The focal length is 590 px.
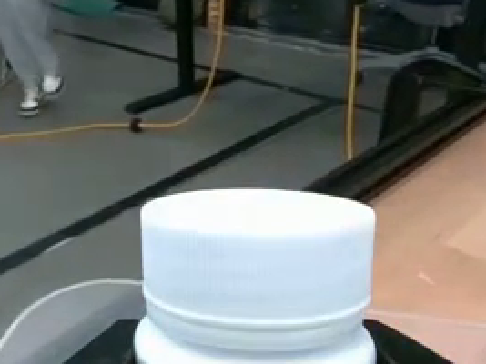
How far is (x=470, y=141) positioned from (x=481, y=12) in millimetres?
1834

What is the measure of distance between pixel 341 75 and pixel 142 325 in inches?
123.35

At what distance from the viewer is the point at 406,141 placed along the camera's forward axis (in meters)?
0.41

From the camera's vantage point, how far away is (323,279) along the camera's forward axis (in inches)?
3.41

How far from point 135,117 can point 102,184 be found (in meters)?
0.59

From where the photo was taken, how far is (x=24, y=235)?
1742mm

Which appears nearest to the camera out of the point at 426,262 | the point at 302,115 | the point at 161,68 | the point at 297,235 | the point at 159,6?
the point at 297,235

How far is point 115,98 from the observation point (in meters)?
2.79

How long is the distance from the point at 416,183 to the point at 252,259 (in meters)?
0.32

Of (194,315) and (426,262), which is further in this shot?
(426,262)

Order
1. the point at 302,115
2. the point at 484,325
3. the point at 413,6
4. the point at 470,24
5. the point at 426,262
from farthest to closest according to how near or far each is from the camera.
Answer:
the point at 413,6
the point at 302,115
the point at 470,24
the point at 426,262
the point at 484,325

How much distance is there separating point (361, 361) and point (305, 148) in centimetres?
227.4

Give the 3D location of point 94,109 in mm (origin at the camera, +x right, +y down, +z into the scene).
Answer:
(-682, -324, 2666)

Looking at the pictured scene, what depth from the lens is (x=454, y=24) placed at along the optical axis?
2902 millimetres

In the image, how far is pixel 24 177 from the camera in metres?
2.07

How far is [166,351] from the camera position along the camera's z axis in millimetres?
88

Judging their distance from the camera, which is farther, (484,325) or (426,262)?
(426,262)

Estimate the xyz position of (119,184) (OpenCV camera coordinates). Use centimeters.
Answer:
(-43.8, 1.0, 205.1)

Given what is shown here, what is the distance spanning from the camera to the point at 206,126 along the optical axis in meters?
2.52

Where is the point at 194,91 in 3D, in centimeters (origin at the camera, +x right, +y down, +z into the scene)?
(-24.5, -42.6, 288.2)

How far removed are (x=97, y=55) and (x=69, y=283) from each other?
2159 mm

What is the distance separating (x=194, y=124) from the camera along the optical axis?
2.54 m

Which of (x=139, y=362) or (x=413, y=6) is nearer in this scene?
(x=139, y=362)
